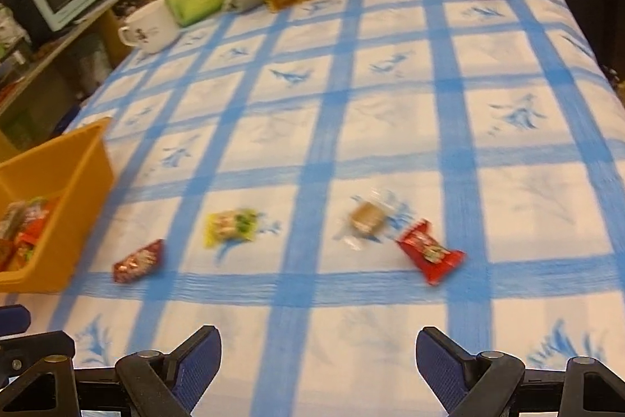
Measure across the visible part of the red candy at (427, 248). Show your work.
Real size ~ 3.9 cm
Endpoints: (409, 227), (449, 272)
Size in pixels = sqrt((449 - 409)**2 + (272 - 227)**2) = 60 px
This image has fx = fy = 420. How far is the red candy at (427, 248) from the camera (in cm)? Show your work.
Depth = focal length * real size / size in pixels = 420 * 3.9 / 60 = 27.3 cm
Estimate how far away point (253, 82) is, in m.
0.487
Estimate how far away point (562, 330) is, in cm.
21.3
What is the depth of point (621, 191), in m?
0.251
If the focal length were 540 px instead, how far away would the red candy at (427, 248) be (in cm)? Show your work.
Depth = focal length * real size / size in pixels = 540 * 3.9 / 60 = 35.1 cm
